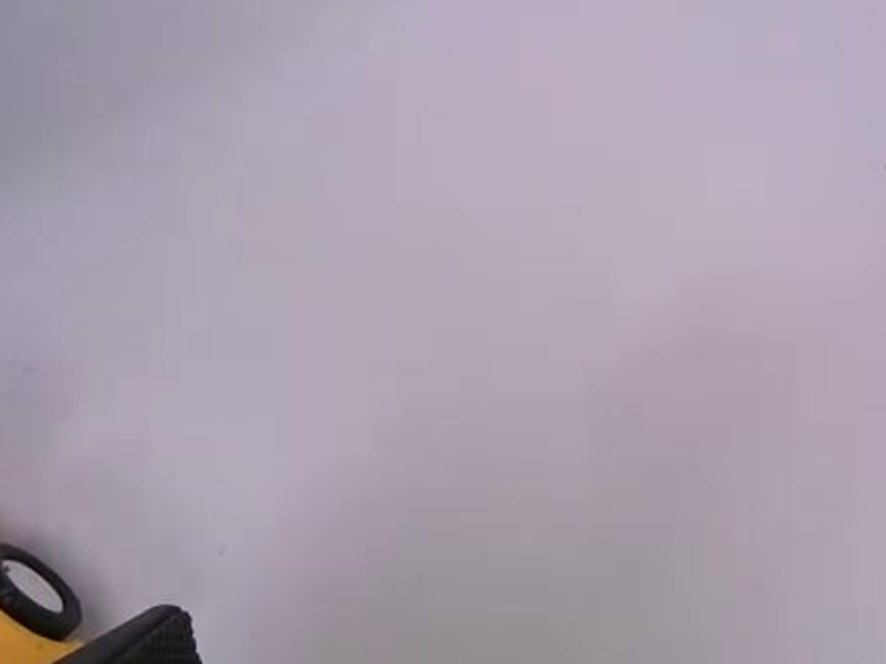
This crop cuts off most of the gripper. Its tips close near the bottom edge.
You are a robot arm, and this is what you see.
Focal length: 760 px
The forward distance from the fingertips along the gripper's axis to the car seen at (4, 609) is 5 cm.
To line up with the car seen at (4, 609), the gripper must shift left.
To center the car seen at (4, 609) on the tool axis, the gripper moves 11 cm left and 4 cm down.
